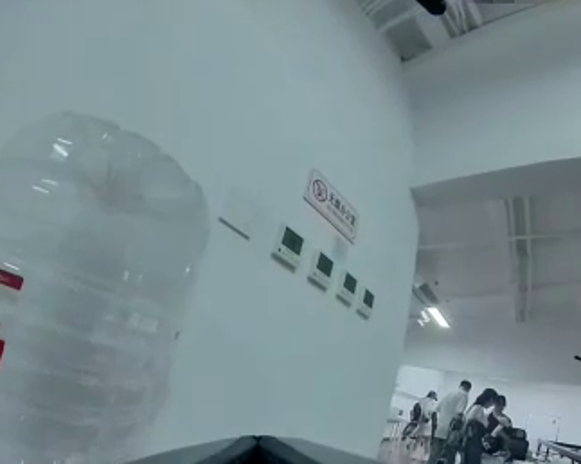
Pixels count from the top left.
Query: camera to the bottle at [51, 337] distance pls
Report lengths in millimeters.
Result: 127
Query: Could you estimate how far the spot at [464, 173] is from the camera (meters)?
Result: 1.188
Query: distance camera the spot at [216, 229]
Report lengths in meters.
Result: 0.530
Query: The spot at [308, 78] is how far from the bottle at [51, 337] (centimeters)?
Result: 97.5
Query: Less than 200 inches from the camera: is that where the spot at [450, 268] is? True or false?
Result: True.
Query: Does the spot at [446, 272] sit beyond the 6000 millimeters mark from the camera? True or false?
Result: False.
